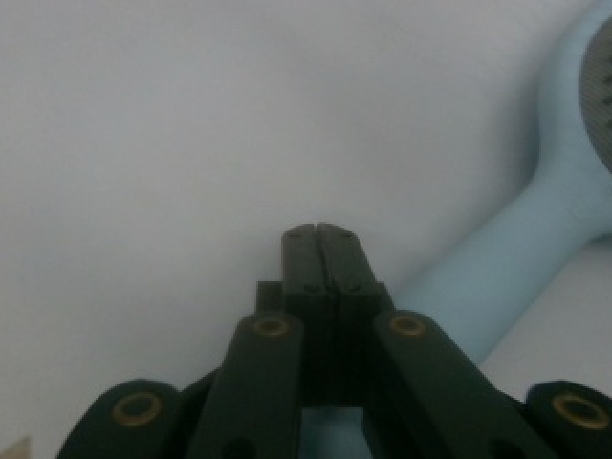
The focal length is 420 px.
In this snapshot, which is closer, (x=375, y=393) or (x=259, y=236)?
(x=375, y=393)

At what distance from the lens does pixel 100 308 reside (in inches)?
4.41

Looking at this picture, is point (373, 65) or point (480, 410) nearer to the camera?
point (480, 410)

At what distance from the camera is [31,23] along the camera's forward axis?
0.12 meters

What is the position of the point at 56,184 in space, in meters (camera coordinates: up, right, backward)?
(0.013, -0.072, -0.115)

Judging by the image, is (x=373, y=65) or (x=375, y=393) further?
(x=373, y=65)

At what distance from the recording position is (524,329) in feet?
0.42

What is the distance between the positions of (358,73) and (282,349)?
9.9cm

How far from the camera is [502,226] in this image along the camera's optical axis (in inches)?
4.75

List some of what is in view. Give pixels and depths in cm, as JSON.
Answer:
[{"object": "brush handle", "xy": [523, 238], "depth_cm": 11.8}]

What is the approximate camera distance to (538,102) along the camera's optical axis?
131 millimetres

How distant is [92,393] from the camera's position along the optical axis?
0.356 ft

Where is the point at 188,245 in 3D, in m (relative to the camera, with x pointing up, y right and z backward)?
(-0.005, -0.034, -0.118)

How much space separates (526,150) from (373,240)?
5.8 centimetres

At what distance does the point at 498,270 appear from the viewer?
115mm

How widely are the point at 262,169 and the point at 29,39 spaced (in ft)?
0.27

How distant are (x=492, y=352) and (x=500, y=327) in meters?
0.01

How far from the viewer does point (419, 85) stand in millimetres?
134
